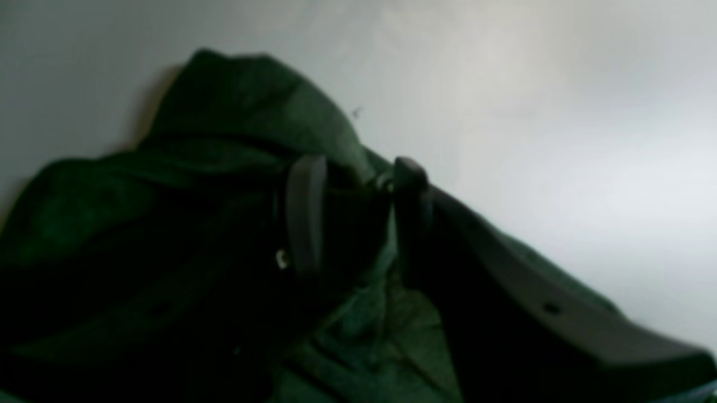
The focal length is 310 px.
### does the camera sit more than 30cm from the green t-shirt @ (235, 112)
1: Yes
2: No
2

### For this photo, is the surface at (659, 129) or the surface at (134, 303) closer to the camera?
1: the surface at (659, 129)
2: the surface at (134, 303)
2

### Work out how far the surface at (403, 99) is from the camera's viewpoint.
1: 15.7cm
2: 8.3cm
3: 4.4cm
1

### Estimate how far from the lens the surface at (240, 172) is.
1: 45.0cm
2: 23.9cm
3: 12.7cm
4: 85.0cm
3

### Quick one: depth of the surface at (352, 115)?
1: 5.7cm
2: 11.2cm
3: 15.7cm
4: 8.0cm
3

